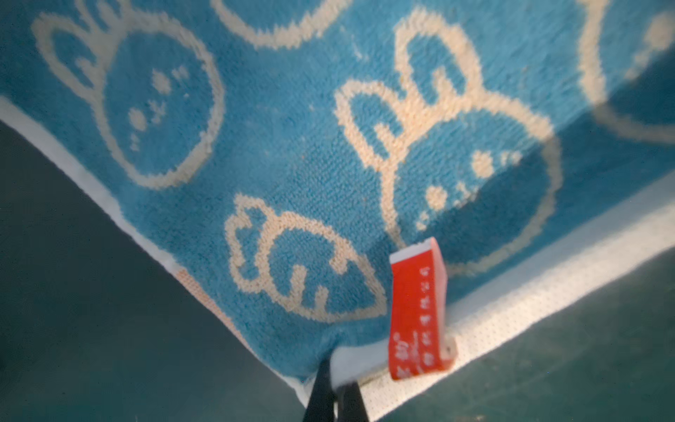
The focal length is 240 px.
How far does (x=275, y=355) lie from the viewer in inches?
3.93

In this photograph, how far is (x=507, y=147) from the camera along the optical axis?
2.81 inches

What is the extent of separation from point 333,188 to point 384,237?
24 millimetres

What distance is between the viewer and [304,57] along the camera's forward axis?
0.074 metres

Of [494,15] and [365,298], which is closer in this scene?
[494,15]

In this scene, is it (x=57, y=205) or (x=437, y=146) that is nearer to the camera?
(x=437, y=146)

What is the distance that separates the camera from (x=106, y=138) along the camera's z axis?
0.289 ft

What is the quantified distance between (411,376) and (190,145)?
0.101 meters

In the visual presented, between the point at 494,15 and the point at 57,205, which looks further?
the point at 57,205

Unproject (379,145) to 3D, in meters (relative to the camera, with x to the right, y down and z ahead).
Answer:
(0.014, -0.022, 0.076)

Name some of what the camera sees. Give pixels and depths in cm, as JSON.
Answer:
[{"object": "orange tag", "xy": [416, 310], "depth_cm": 7.0}]

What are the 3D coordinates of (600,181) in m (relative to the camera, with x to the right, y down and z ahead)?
(0.080, -0.011, 0.071)

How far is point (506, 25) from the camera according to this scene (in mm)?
64

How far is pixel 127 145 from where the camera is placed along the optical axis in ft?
0.289

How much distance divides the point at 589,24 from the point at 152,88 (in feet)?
0.438

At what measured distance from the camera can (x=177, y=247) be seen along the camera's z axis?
0.312 ft

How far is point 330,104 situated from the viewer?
0.249 ft
